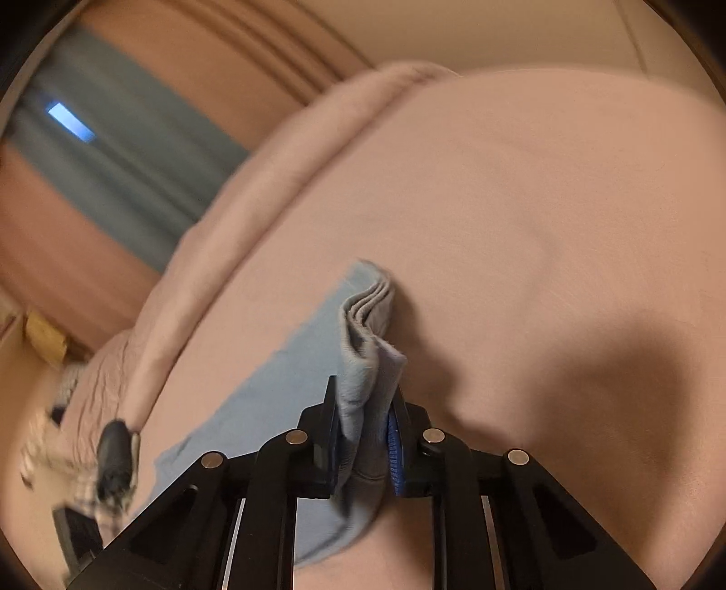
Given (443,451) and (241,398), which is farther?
(241,398)

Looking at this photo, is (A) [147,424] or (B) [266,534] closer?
(B) [266,534]

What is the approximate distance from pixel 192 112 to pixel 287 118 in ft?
1.534

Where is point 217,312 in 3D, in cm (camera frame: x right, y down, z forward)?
(-25.3, 0.2, 45.0)

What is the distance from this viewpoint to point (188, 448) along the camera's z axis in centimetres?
26.6

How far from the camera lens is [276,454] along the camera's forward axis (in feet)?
0.231

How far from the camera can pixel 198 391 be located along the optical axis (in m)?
0.356

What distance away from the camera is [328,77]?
3.289 ft

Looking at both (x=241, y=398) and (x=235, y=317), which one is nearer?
(x=241, y=398)

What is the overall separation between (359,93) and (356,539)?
62.1cm

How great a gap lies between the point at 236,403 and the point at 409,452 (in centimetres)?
22.1

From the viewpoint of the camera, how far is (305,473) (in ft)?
0.227

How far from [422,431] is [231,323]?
0.354m

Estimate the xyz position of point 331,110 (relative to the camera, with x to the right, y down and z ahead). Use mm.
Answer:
(-58, -388, 440)

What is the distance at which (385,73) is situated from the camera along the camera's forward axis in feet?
1.341

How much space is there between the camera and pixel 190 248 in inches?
33.42

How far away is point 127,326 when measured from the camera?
45.41 inches
